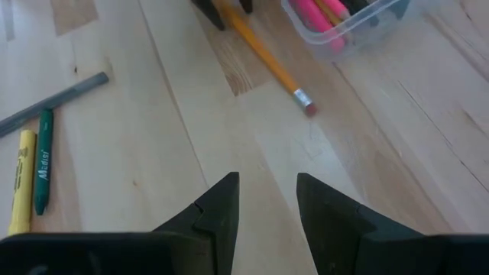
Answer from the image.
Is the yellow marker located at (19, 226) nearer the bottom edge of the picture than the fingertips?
yes

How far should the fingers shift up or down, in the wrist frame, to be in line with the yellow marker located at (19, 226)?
down by 6.3 cm

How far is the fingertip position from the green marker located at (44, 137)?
approx. 19.8 cm

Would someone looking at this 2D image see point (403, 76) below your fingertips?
no

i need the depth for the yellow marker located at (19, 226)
approx. 17.5 cm

